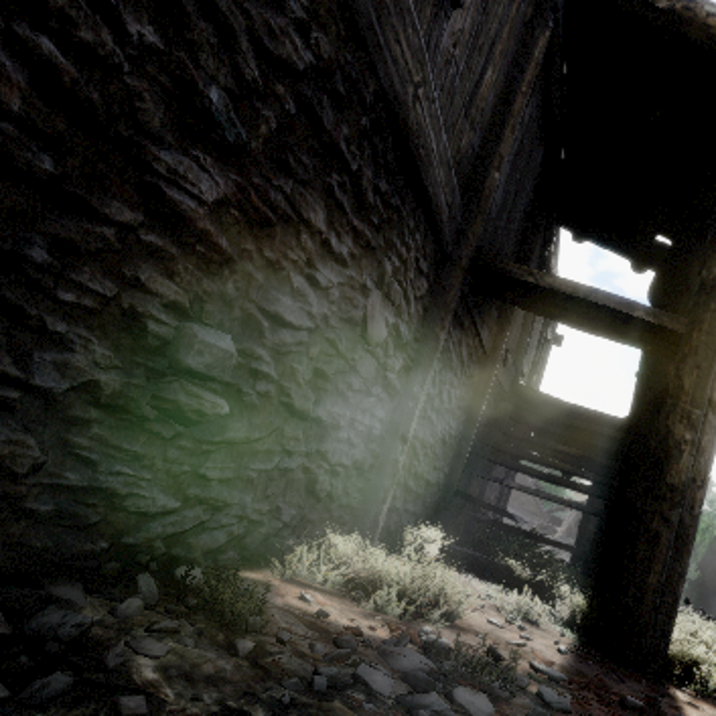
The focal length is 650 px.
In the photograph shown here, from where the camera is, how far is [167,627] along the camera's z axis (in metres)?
1.92

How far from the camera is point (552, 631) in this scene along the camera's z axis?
4262 mm

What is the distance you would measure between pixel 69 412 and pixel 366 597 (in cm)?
195

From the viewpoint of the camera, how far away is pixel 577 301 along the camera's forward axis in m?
5.05

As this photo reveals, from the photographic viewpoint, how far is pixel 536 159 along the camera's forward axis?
707 centimetres

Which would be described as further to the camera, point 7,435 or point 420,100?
point 420,100

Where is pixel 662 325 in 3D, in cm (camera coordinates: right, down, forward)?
(233, -25, 467)

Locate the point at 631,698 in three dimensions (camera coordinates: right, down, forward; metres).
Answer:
(1.28, 1.60, 2.78)

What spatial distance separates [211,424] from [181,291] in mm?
606

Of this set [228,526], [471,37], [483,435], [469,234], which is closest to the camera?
[228,526]

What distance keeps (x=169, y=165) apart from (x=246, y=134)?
366 millimetres

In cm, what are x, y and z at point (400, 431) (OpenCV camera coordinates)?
(34, 55, 482)

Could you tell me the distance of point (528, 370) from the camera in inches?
486

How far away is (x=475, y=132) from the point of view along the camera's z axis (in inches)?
194

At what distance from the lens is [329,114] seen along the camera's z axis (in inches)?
106

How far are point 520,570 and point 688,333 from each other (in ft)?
8.83

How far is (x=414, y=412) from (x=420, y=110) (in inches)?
89.2

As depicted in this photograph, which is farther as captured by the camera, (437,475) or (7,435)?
(437,475)

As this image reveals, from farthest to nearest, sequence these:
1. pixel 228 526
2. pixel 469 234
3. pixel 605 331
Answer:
pixel 605 331
pixel 469 234
pixel 228 526

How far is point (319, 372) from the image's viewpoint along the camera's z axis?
330 cm

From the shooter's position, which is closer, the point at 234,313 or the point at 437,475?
the point at 234,313

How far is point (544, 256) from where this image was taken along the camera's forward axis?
9.85m

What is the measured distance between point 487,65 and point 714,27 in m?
2.14
